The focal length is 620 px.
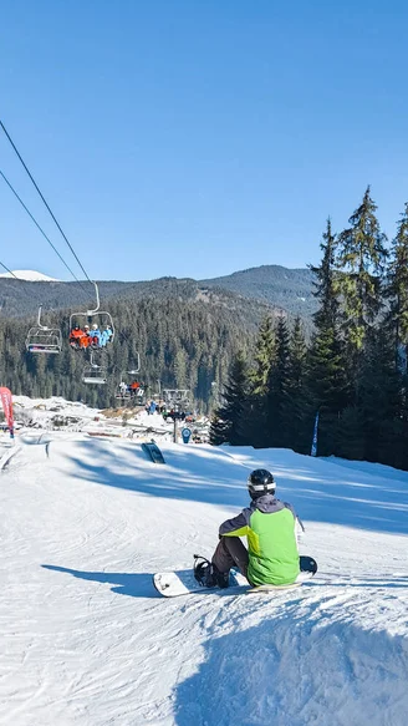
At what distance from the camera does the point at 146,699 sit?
4561 mm

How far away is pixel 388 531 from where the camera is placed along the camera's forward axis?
12.5 m

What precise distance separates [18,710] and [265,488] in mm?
2953

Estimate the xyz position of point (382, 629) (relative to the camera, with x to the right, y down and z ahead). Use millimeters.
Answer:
(1184, 1767, 4122)

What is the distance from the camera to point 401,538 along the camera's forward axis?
11656mm

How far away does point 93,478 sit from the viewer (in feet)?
59.9

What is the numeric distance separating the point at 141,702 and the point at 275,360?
40.3 m

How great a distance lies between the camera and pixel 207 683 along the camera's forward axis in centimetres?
473

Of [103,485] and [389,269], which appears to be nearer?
[103,485]

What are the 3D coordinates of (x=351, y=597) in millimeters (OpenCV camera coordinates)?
(1241, 1970, 5231)

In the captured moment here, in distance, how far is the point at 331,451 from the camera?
110 ft

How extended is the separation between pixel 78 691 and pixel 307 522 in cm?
900

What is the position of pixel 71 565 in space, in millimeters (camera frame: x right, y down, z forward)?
(-1945, 2977, 9122)

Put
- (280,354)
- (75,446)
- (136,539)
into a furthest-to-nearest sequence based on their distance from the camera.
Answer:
(280,354)
(75,446)
(136,539)

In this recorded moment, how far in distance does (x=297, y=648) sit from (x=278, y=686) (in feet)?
1.02

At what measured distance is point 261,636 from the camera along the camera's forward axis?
16.3 ft

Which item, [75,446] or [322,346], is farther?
[322,346]

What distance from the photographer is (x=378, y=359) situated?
98.9 ft

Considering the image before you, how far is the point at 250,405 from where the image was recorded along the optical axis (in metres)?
46.8

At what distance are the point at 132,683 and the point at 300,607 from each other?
4.85 feet

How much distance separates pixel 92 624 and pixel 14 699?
1.79 metres

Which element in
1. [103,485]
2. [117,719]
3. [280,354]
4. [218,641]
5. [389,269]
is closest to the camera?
[117,719]

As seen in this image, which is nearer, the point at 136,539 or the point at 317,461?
the point at 136,539
